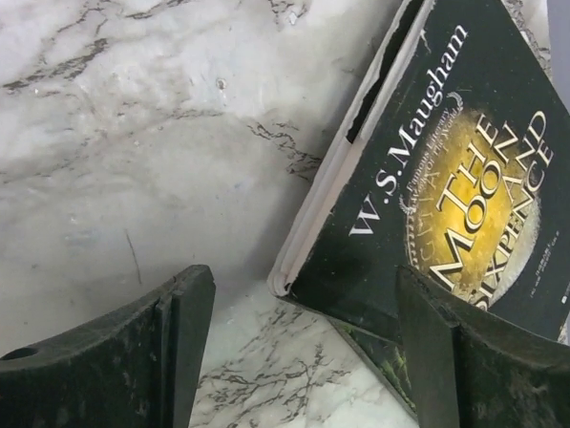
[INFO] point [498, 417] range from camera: 6.0 cm
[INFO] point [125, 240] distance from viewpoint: 14.1 cm
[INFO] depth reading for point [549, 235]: 22.2 cm
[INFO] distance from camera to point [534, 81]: 19.1 cm
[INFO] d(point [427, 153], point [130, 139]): 11.0 cm
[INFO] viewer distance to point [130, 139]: 13.7 cm
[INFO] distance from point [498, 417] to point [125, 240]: 12.0 cm
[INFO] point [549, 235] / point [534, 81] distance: 8.7 cm
